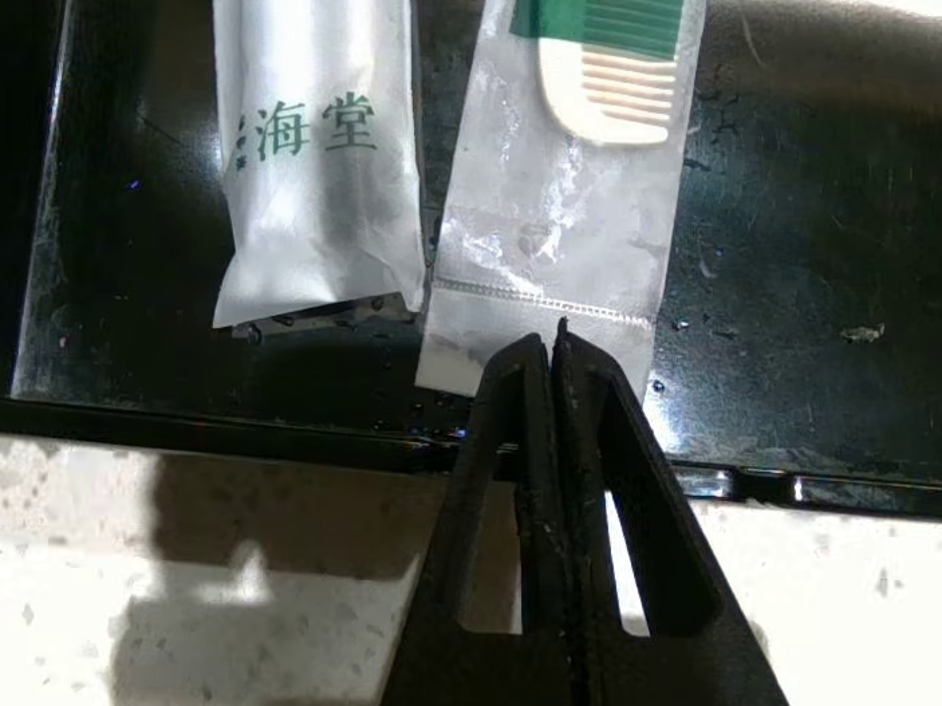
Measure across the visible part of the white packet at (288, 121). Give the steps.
Real size ≈ 3.3 cm
Edge pixels: (219, 122), (415, 120)
Size in pixels = √((415 - 219)² + (122 - 120)²) = 196 px
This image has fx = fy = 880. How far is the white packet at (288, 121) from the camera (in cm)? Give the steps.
Distance = focal length · real size / size in pixels = 880 · 3.3 / 196 = 14.8 cm
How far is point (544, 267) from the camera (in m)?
0.153
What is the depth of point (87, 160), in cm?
15.8
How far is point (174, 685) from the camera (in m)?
0.152
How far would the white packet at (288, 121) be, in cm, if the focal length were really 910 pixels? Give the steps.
Distance = focal length · real size / size in pixels = 910 · 3.3 / 196 = 15.3 cm
